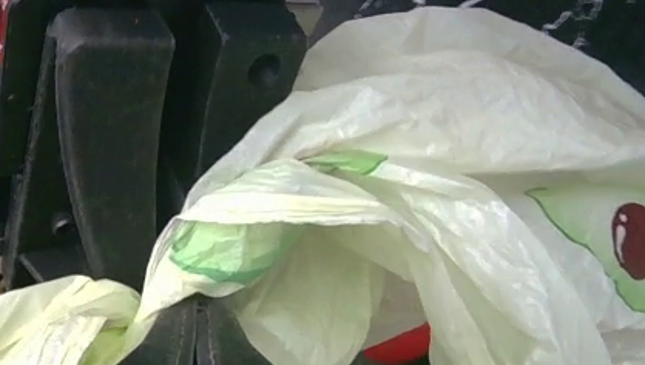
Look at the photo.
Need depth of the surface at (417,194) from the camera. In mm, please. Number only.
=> 143
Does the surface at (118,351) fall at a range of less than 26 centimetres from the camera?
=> yes
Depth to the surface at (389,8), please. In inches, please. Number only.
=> 15.1
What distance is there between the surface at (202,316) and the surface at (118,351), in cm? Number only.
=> 1.8
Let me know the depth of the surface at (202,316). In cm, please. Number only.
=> 12.1
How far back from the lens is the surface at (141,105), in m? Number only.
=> 0.128
